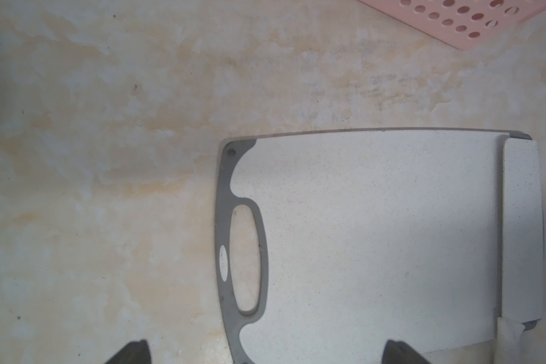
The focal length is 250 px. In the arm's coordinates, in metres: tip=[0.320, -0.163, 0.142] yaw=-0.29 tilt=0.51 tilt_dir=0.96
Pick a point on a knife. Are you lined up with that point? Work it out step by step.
Knife: at (522, 229)
Spot straight below the gripper: (229, 263)
Offset right in the image ≈ 0.311 m
Offset up in the image ≈ 0.021 m
Image right, in the arm's axes = (cos(yaw), sin(yaw)) = (cos(-0.29), sin(-0.29)) = (0.958, -0.286)
Image up, in the arm's axes = (-sin(yaw), cos(yaw)) = (0.286, 0.958)
Move = offset right × image right + offset up × image up = 0.311 × (0.958, -0.286) + 0.021 × (0.286, 0.958) = (0.304, -0.069) m
New position = tip + move = (0.320, -0.163) + (0.304, -0.069) = (0.624, -0.232) m
Distance to move = √(0.304² + (-0.069)²) = 0.312 m
Lined up (within 0.02 m)? 0.312 ≥ 0.02, so no
